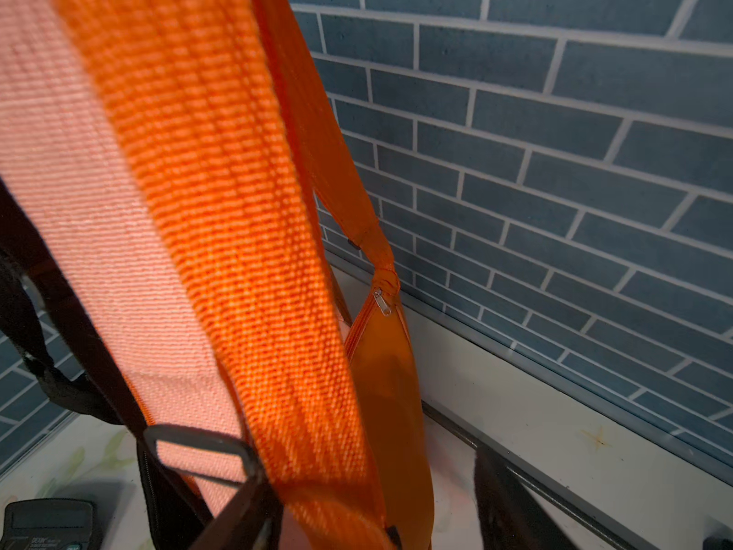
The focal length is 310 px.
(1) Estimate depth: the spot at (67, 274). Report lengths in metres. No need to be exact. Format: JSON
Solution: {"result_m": 0.08}
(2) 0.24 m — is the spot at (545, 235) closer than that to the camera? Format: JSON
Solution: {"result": false}
